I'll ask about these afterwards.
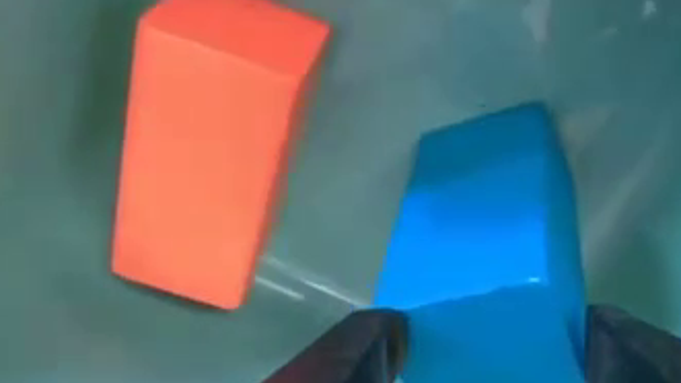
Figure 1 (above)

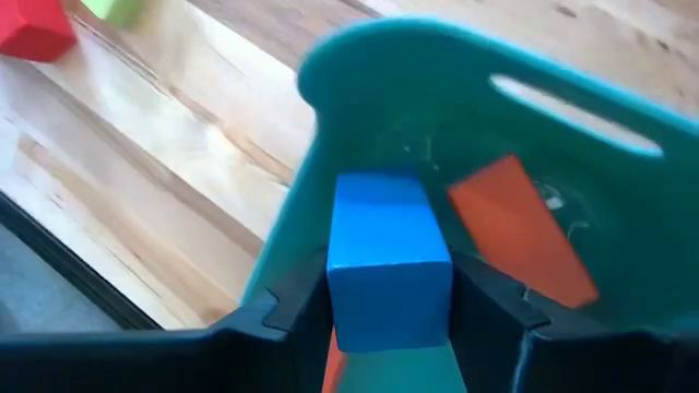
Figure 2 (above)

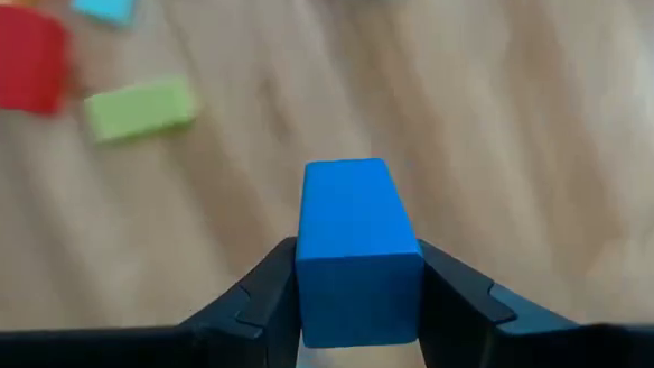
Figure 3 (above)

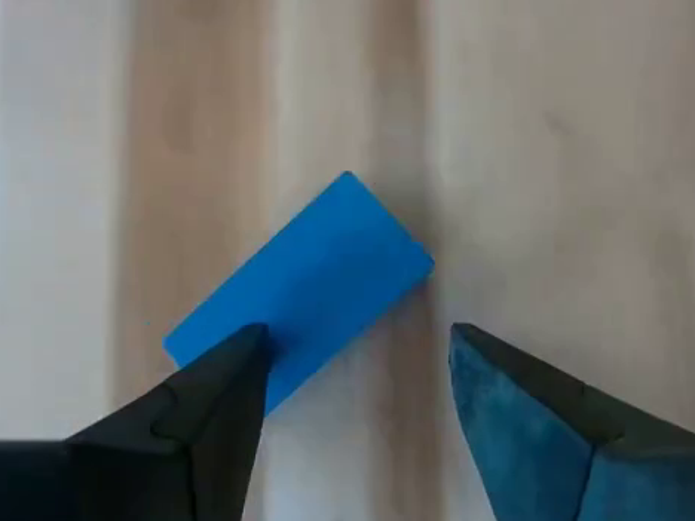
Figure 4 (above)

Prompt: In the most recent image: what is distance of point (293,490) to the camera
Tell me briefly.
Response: Close to 11.8cm.

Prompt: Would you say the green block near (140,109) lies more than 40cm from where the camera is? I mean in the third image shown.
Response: No.

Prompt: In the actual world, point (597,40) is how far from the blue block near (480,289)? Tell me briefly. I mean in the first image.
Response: About 6.6cm, straight-line.

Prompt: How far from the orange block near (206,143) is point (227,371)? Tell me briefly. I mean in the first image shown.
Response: Around 6.8cm, point to point.

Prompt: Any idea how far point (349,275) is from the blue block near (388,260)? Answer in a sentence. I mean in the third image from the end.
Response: The distance is about 1.0cm.

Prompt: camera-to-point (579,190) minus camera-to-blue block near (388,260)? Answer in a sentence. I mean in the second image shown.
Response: Depth difference is 6.7cm.

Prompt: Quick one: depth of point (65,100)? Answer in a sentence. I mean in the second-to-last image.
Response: The depth is 24.5cm.

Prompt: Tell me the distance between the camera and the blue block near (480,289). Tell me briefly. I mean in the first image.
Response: Looks like 10.0cm.

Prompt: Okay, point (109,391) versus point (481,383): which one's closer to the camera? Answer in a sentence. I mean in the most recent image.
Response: I'd say point (481,383).

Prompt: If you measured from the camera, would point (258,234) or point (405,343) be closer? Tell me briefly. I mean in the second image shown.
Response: Should be point (405,343).

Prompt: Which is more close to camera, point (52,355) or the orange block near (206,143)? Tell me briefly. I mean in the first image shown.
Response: Should be the orange block near (206,143).

